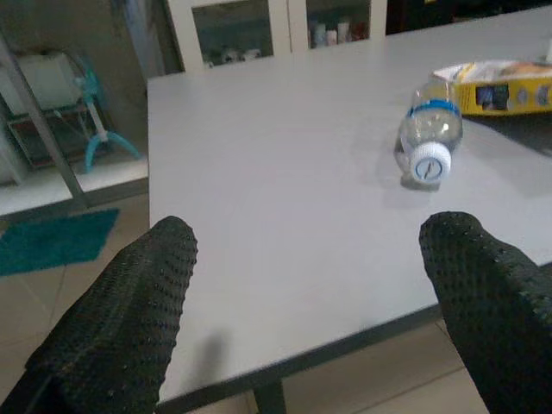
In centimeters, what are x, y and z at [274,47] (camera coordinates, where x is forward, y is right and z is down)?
(110.7, 0.5, -51.5)

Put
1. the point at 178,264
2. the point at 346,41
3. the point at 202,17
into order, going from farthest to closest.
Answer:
1. the point at 346,41
2. the point at 202,17
3. the point at 178,264

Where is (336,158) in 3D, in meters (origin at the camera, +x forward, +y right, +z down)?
(0.348, 0.063, -0.052)

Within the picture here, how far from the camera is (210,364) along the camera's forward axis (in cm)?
18.8

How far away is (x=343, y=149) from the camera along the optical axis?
1.180 ft

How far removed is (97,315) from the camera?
0.199ft

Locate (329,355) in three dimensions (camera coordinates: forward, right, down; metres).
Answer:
(0.191, 0.031, 0.079)

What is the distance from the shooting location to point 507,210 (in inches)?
10.06

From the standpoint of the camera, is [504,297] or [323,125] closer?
[504,297]

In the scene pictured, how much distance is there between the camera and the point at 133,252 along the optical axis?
0.258ft

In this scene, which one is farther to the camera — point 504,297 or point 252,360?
point 252,360

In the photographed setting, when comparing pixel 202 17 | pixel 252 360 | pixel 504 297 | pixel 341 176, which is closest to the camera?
pixel 504 297

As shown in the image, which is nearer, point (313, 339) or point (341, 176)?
point (313, 339)

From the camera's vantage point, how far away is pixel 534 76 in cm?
30.2

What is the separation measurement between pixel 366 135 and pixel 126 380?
1.178ft

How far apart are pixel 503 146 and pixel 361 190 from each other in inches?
6.07

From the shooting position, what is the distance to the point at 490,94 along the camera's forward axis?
34.8 cm

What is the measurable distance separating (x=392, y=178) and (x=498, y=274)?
0.25 metres

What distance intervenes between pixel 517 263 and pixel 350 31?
4.333 feet

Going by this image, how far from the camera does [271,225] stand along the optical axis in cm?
27.3

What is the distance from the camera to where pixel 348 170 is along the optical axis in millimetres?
327

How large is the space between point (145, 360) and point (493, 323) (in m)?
0.07

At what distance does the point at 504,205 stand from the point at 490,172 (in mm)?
50
